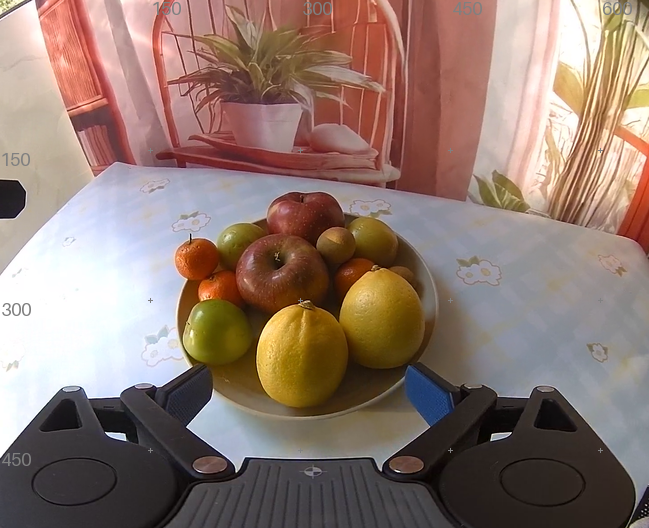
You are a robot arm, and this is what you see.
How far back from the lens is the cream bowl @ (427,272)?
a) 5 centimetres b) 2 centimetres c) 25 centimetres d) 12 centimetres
c
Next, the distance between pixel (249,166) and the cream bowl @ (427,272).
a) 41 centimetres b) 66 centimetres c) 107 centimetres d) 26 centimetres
a
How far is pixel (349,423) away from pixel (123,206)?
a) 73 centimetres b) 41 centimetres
b
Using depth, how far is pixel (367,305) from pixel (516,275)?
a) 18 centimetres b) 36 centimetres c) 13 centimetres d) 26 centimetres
a
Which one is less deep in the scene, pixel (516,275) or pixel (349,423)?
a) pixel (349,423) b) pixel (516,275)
a
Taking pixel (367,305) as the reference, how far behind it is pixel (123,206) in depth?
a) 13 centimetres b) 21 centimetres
b
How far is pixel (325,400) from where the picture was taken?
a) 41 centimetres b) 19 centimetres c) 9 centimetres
b
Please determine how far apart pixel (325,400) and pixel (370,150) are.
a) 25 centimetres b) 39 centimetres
b
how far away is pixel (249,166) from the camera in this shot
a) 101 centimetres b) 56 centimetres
b
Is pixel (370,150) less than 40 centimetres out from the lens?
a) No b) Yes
a
